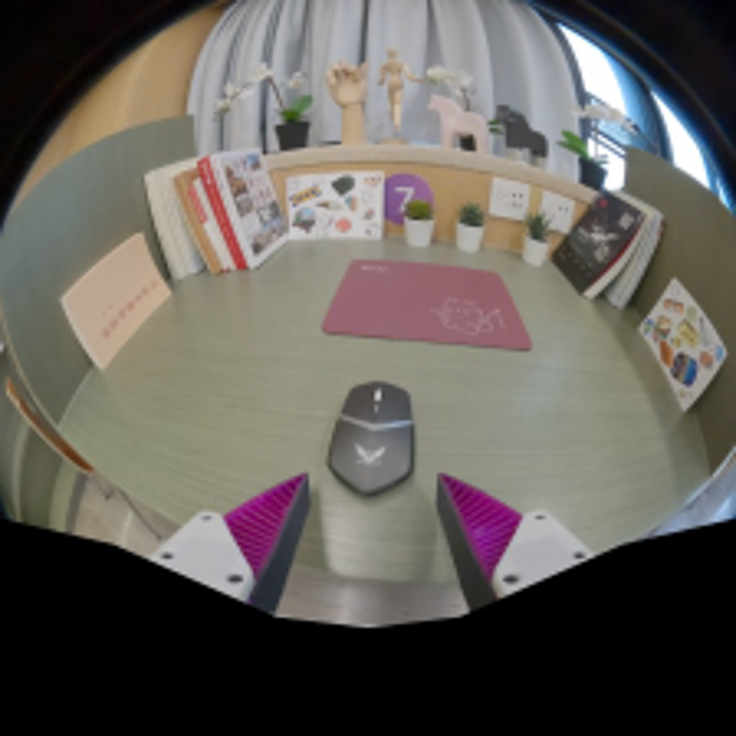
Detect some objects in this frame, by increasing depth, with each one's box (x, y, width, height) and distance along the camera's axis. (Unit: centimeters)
1. black computer mouse: [329, 381, 85, 115], 20.2 cm
2. pink card: [322, 260, 210, 92], 39.5 cm
3. book: [174, 164, 49, 109], 40.0 cm
4. book: [197, 148, 89, 121], 42.1 cm
5. white power outlet: [542, 191, 33, 42], 45.2 cm
6. small potted succulent: [522, 210, 30, 56], 46.0 cm
7. white power outlet: [490, 177, 39, 43], 47.4 cm
8. book: [145, 158, 59, 121], 47.7 cm
9. small potted succulent: [457, 204, 29, 49], 48.9 cm
10. small potted succulent: [404, 200, 30, 46], 50.5 cm
11. sticker sheet: [286, 171, 98, 69], 54.4 cm

